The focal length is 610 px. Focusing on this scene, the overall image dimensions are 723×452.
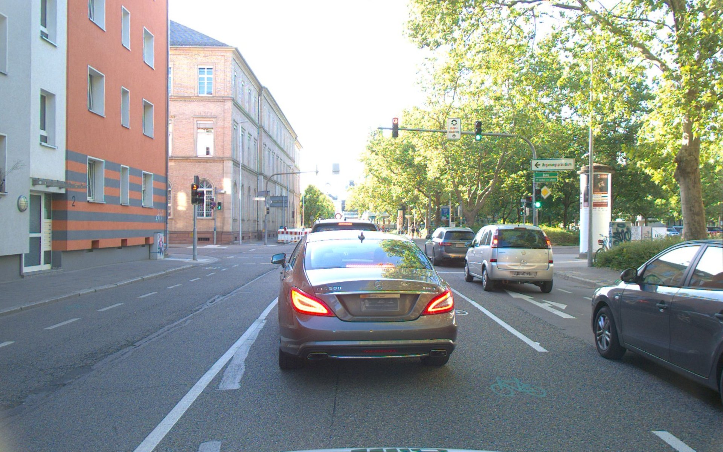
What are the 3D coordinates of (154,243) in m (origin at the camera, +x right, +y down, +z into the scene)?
(-8.95, 0.83, 25.52)

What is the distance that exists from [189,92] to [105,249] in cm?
2543

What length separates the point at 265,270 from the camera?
21237 mm

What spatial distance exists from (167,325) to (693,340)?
290 inches

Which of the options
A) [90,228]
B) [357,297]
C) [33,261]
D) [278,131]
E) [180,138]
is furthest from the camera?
[278,131]

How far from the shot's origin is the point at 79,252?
62.5 feet

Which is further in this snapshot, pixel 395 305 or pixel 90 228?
pixel 90 228

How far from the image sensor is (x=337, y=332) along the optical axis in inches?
218

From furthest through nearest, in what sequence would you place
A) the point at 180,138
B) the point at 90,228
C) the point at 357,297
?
the point at 180,138 > the point at 90,228 > the point at 357,297

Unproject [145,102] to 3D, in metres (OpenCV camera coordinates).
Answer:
(-8.94, -4.62, 24.49)

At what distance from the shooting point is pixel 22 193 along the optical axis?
15.3m

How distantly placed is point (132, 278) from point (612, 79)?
15234mm

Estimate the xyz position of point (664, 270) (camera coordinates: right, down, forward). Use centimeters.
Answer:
(312, 48, 639)

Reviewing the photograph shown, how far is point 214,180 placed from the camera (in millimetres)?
44120

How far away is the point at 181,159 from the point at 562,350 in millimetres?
40110

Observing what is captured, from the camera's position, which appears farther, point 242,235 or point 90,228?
point 242,235

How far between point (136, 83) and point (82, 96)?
4.90 metres

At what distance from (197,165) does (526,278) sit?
112ft

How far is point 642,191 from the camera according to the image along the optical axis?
54093mm

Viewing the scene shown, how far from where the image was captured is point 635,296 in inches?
266

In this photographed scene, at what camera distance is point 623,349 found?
698 centimetres

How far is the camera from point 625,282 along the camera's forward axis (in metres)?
7.23

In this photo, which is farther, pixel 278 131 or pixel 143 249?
pixel 278 131
